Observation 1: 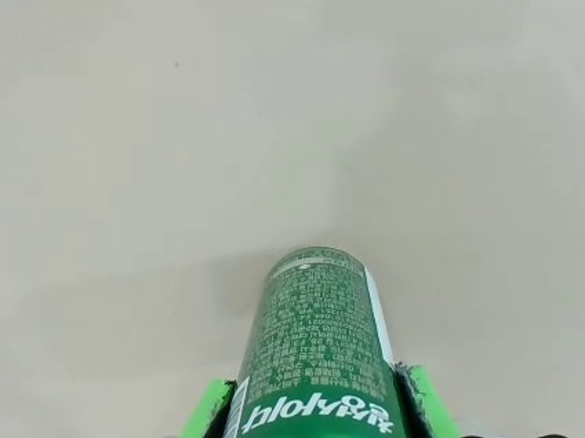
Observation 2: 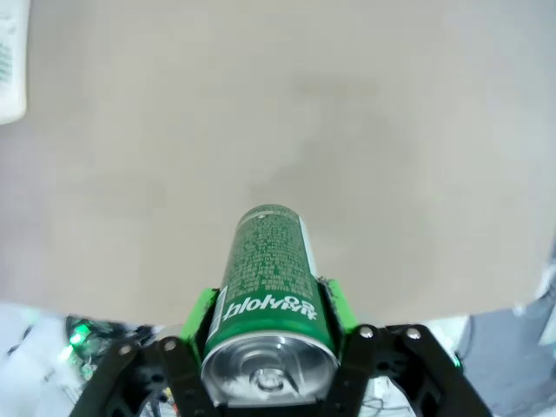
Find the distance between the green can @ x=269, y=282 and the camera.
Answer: 11.6 centimeters.
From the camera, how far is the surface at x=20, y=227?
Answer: 37.4 centimeters.
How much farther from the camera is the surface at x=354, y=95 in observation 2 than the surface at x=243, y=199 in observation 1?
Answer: 10.6 centimeters.
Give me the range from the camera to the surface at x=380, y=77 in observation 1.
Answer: 19.7 centimeters.
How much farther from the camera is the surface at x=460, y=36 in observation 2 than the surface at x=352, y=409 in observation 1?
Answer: 18.9 centimeters.
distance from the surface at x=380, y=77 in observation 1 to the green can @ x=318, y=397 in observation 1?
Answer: 13.8 centimeters.
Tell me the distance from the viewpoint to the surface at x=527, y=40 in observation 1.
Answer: 18.8 centimeters.
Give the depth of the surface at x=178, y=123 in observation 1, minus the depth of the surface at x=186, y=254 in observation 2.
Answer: -17.7 centimeters.
